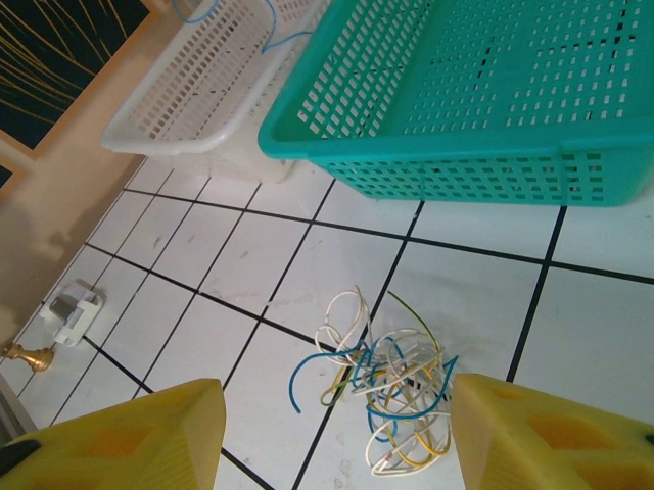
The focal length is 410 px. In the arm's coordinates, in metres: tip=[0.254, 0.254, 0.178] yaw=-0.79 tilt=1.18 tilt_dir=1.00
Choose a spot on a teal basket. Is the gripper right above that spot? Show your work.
Teal basket: pixel (498, 101)
Spot straight below the gripper: (490, 487)
Error right in the image ~ 0.079 m
Error up in the image ~ 0.270 m
Image right, in the arm's axes = (cos(yaw), sin(yaw)) = (cos(-0.79), sin(-0.79)) = (0.704, -0.710)
Image up, in the arm's axes = (-sin(yaw), cos(yaw)) = (0.710, 0.704)
Move = error right * image right + error up * image up = 0.079 * (0.704, -0.710) + 0.270 * (0.710, 0.704) = (0.247, 0.134) m
New position = tip + move = (0.254, 0.254) + (0.247, 0.134) = (0.501, 0.388) m
Length of the move = sqrt(0.247**2 + 0.134**2) = 0.281 m
Lined up (within 0.02 m)? 0.281 >= 0.02, so no
